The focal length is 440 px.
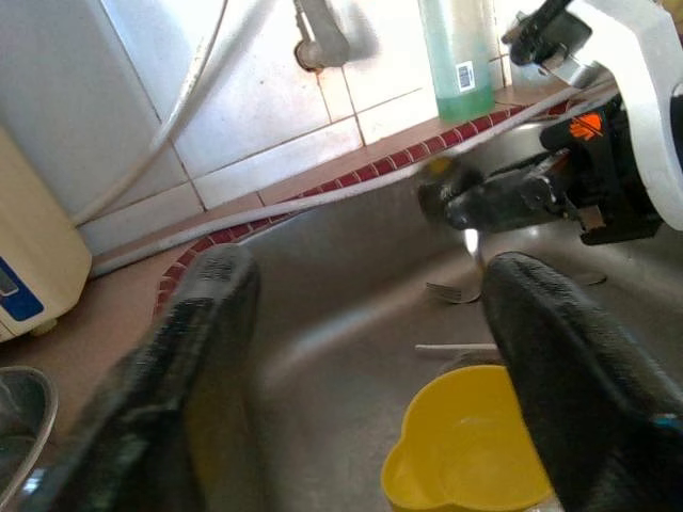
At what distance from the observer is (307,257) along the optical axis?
42.1 cm

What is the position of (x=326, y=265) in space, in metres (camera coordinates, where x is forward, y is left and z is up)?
(0.432, 0.018, -0.010)

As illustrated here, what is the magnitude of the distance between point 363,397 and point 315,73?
1.087ft

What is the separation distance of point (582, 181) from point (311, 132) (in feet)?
1.072

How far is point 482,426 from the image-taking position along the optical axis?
29.0 cm

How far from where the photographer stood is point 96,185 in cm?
41.8

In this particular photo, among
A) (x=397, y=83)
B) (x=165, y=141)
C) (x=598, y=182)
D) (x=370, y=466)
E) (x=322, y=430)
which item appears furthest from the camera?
(x=397, y=83)

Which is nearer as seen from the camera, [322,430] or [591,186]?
[591,186]

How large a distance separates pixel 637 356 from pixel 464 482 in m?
0.245

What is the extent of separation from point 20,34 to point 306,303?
0.344 meters

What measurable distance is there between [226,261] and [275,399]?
333 millimetres

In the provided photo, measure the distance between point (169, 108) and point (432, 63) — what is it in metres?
0.275

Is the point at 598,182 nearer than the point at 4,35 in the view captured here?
Yes

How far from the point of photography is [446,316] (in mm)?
435

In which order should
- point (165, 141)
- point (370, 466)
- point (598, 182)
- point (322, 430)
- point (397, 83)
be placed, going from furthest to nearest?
point (397, 83)
point (165, 141)
point (322, 430)
point (370, 466)
point (598, 182)

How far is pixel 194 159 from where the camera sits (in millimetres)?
442

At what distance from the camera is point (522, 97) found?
47.5 cm

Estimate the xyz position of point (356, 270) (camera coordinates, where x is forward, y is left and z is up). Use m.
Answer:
(0.447, -0.014, -0.016)

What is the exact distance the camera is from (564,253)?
45.2 cm

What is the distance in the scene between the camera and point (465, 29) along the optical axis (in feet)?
1.388

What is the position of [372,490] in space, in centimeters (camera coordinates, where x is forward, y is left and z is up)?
(30.2, -2.1, -16.7)

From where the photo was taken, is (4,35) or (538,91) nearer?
(4,35)

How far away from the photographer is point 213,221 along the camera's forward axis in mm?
398
